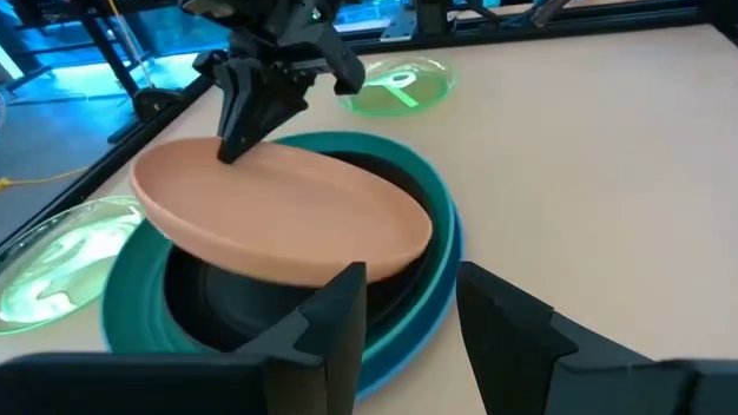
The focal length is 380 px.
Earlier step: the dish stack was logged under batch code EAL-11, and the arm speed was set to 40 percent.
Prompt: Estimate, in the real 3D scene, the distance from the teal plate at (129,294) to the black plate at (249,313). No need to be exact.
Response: 0.10 m.

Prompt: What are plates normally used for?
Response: Plates are normally used for serving and eating food.

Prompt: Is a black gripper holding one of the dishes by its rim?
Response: Yes, a black gripper is holding a dish by its rim.

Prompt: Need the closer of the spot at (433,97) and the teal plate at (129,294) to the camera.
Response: The teal plate at (129,294).

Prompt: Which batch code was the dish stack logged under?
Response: The dish stack was logged under batch code EAL-11.

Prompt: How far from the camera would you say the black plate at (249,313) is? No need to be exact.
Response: 0.25 m.

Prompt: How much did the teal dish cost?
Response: I can't tell the price of the teal dish from this photo.

